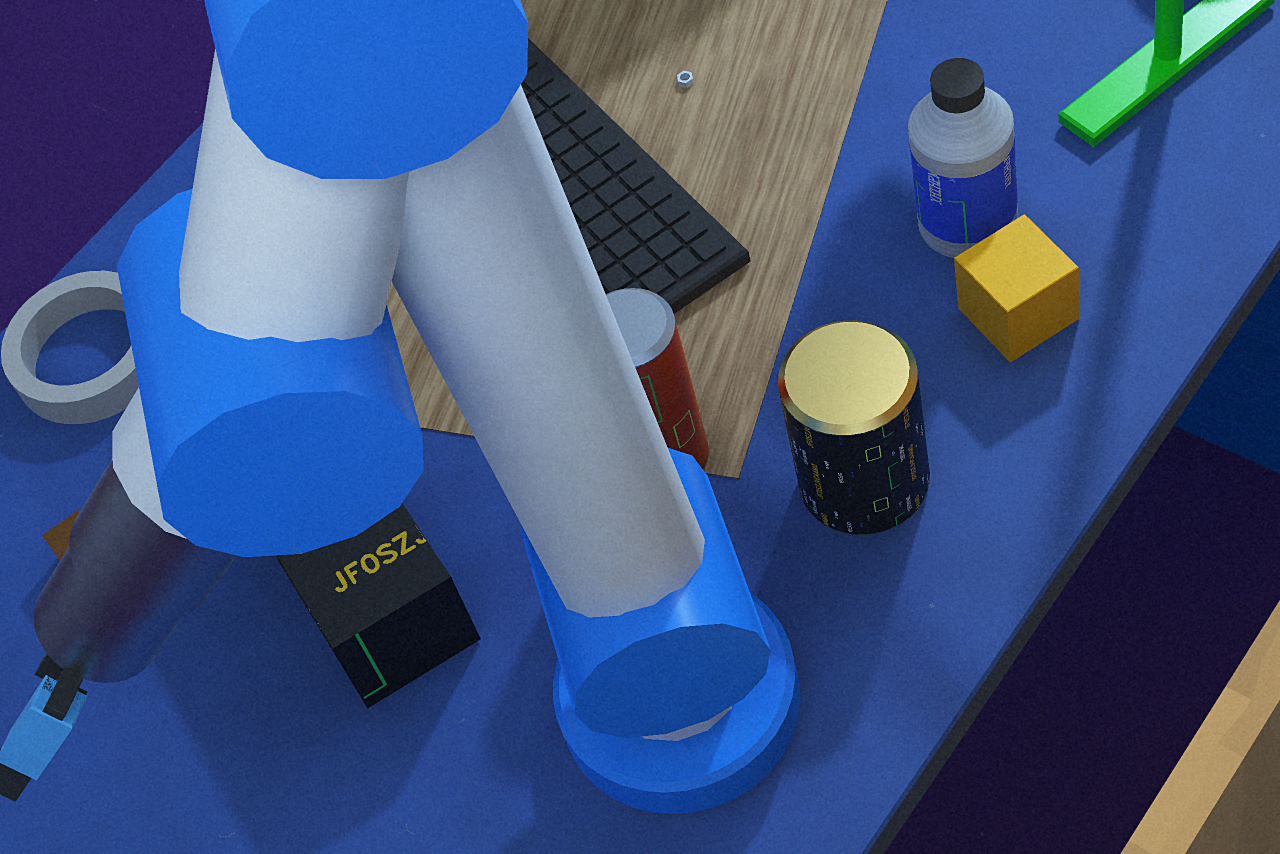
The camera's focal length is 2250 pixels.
(1) Does the camera see pixel 7,768 from a shorter distance than the bottle at 962,159?
Options: Yes | No
Solution: Yes
(2) Depth-wise, which is further back, pixel 433,411 or the can at 855,426?
Options: pixel 433,411 | the can at 855,426
Solution: pixel 433,411
(3) Which is at a greater distance from the camera, pixel 81,219 or pixel 716,182?
Options: pixel 716,182 | pixel 81,219
Solution: pixel 81,219
(4) What depth would a depth sensor at the camera report for pixel 878,129?
Options: 2.93 meters | 1.42 meters | 0.69 meters
Solution: 1.42 meters
(5) What depth would a depth sensor at the camera report for the block at 1017,287?
Options: 0.85 meters | 1.27 meters
Solution: 1.27 meters
